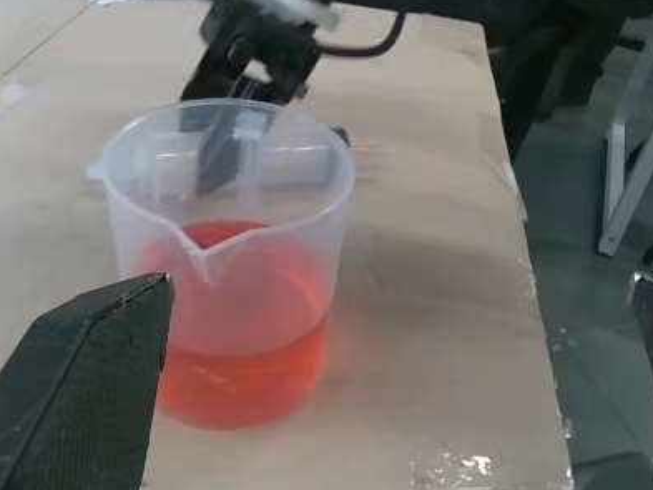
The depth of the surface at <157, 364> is 3.6 inches.
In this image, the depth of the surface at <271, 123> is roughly 10.4 inches.
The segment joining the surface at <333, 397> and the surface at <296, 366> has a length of 1.1 inches.
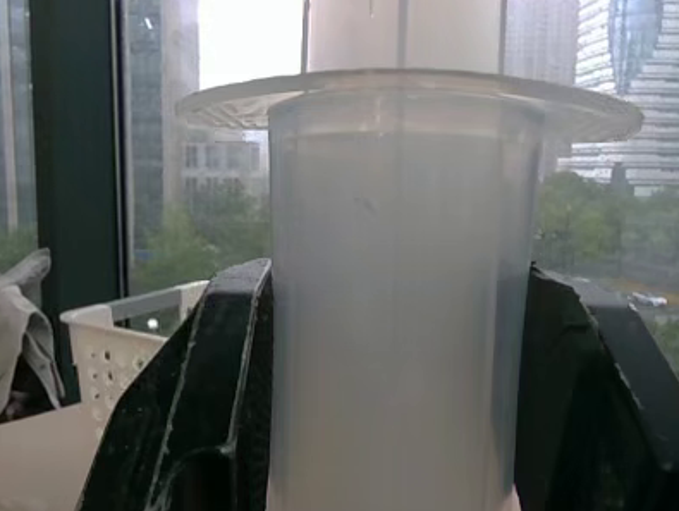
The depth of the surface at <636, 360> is 2.7 inches.
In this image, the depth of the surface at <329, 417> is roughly 3.3 inches.
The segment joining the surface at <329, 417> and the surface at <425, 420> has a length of 0.5 inches.
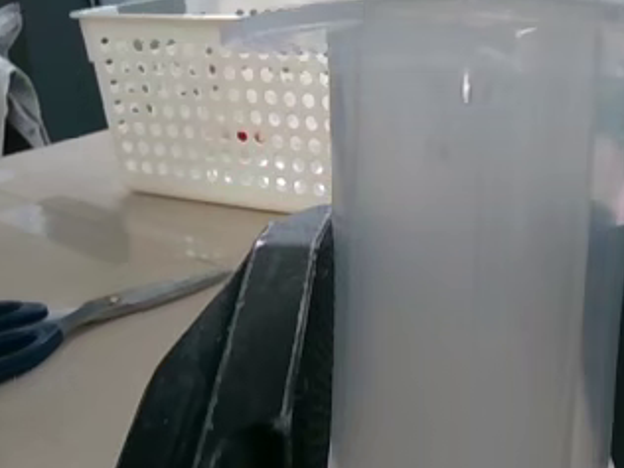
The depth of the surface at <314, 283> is 3.2 inches.
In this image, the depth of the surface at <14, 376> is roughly 14.2 inches.
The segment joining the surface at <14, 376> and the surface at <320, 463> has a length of 12.3 inches.
